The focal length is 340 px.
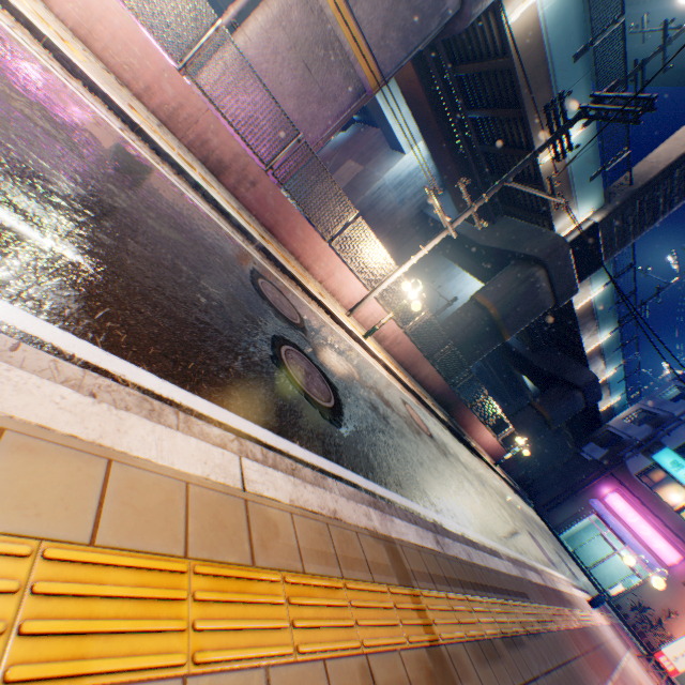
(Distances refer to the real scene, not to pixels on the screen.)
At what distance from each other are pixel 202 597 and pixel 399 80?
60.9 feet

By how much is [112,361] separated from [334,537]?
1.71 metres

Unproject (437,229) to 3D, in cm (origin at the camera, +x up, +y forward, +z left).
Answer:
(754, 2286, -632)

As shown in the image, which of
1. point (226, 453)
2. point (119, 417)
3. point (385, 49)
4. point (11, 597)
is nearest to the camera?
point (11, 597)

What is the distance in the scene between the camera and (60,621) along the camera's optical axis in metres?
0.89

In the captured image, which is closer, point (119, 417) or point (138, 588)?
point (138, 588)

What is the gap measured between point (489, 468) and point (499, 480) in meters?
0.87

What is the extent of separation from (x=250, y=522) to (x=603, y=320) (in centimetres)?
2636

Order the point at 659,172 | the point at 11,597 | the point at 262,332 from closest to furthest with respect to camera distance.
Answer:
the point at 11,597 < the point at 262,332 < the point at 659,172

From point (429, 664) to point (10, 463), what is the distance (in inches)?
95.4

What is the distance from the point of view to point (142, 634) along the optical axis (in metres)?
1.03

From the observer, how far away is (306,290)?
28.2 feet

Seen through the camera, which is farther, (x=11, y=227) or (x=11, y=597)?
(x=11, y=227)

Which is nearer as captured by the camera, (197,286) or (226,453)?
(226,453)

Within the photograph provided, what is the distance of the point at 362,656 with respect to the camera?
167 cm

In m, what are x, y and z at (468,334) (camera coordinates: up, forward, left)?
(0.40, 17.20, -6.32)

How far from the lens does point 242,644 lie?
1240mm

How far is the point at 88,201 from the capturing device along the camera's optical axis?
9.87 ft

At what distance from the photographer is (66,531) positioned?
1.05 m

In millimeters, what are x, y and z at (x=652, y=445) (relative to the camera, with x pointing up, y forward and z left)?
(-7369, 24438, -22108)

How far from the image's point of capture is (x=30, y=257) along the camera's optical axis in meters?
2.01

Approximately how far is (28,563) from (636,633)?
31213 mm

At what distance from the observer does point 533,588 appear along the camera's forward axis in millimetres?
5875
